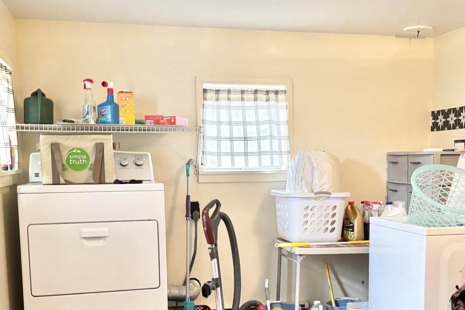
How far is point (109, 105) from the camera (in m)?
3.921
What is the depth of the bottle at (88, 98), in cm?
393.9
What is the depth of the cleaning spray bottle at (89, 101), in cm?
393.9
